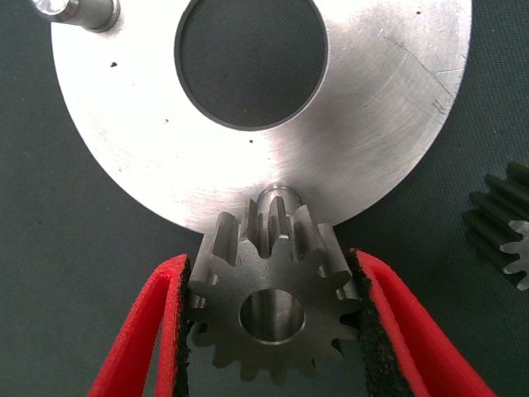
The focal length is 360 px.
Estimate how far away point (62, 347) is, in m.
0.169
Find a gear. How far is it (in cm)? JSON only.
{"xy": [271, 285], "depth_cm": 8.1}
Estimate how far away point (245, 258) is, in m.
0.080
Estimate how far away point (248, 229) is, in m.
0.085
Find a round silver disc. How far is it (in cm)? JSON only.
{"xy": [396, 11], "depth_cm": 10.9}
